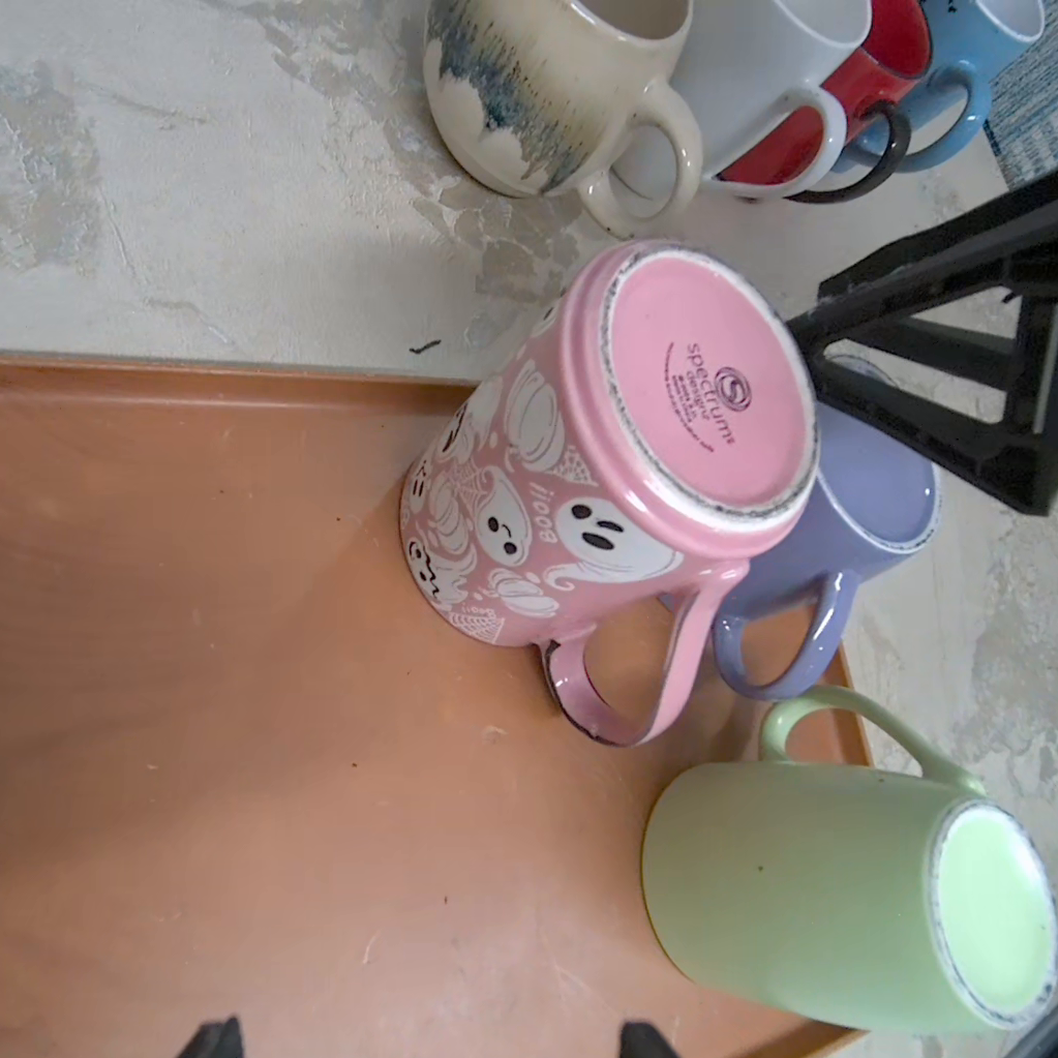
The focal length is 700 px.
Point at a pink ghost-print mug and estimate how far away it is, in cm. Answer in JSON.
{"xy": [617, 467], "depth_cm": 16.7}
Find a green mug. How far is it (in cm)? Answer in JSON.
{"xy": [845, 894], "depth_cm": 20.5}
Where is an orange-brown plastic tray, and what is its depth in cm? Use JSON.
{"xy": [217, 794], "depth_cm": 22.1}
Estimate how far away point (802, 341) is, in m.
0.200
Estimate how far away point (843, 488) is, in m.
0.244
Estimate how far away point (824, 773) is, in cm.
23.8
